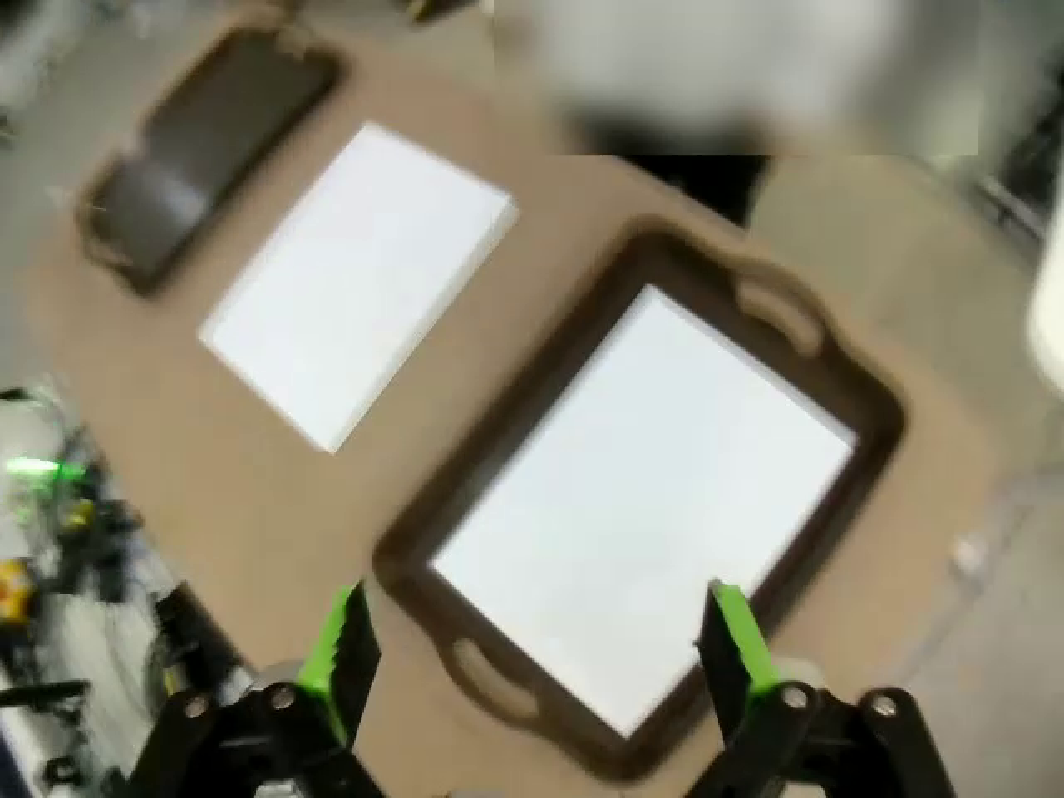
From this photo, how wide is the white sheet at (677,466)?
22cm
longest dimension the white sheet at (677,466)
30cm
The white sheet at (677,466) — depth?
47cm
